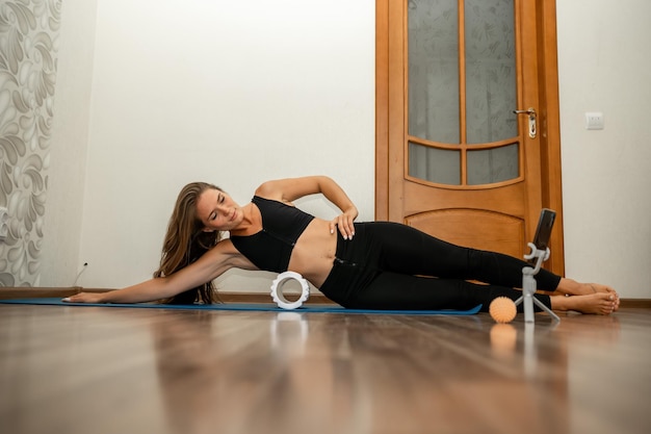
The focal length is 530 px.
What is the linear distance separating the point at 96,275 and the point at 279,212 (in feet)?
4.92

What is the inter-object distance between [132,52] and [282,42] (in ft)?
2.96

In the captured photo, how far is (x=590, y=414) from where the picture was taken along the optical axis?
27 cm

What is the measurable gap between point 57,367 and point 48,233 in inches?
102

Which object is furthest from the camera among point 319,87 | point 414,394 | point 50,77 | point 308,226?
point 319,87

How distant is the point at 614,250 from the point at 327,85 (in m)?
1.90

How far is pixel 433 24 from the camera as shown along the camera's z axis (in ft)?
10.7

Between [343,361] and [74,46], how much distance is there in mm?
3015

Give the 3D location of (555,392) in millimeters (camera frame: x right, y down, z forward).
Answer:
(149, 114, 343)

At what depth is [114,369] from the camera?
424 millimetres

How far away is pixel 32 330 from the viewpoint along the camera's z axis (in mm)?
864

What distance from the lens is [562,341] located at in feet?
2.76

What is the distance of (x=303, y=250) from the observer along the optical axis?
81.8 inches

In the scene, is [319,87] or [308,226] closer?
[308,226]

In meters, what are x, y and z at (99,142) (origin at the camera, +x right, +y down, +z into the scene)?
(-1.34, -0.44, 3.13)

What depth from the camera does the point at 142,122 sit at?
124 inches

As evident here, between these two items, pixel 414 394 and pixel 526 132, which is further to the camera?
pixel 526 132

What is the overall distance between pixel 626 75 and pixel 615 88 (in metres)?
0.11

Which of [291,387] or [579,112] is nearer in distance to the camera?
[291,387]

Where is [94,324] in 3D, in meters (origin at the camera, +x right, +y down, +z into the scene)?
(-0.45, 0.21, 1.02)

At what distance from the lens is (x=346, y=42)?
3.17 m

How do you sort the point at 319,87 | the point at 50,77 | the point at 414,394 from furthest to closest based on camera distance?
the point at 319,87
the point at 50,77
the point at 414,394

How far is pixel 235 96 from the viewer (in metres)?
3.16
